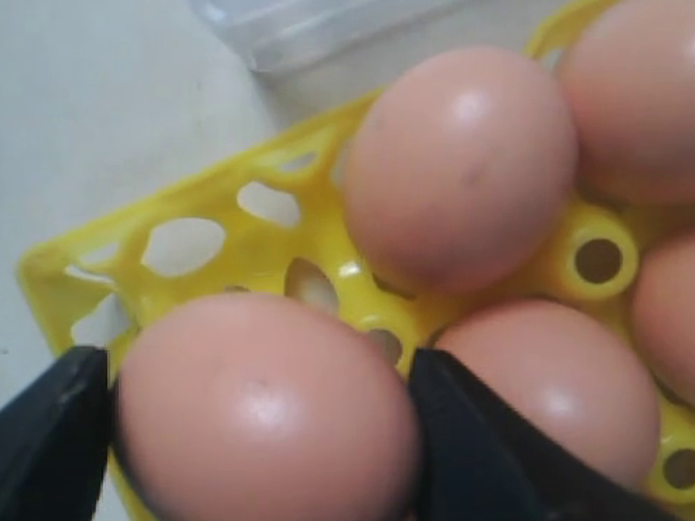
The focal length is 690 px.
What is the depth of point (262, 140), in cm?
19.3
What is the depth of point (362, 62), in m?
0.188
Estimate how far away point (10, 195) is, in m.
0.201
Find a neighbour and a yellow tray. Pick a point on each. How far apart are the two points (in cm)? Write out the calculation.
Neighbour: pixel (461, 170), depth ≈ 12.1 cm
Yellow tray: pixel (58, 277), depth ≈ 17.7 cm
Offset in the image plane ≈ 9.0 cm
Depth offset = 17.7 − 12.1 = 5.6 cm
Total distance = √(offset in the image plane² + depth offset²) = √(9.0² + 5.6²) = 10.6 cm
